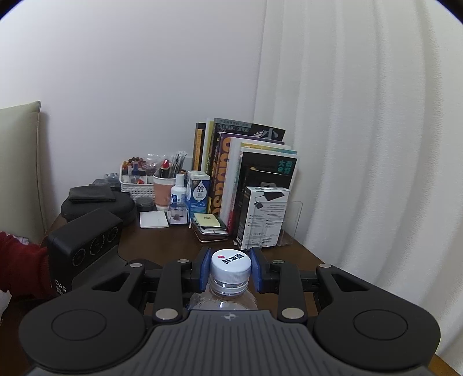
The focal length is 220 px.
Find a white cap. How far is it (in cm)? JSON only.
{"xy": [230, 265], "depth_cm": 12.5}
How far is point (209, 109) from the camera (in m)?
0.765
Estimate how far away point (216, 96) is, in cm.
75.6
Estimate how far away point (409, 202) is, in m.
0.322
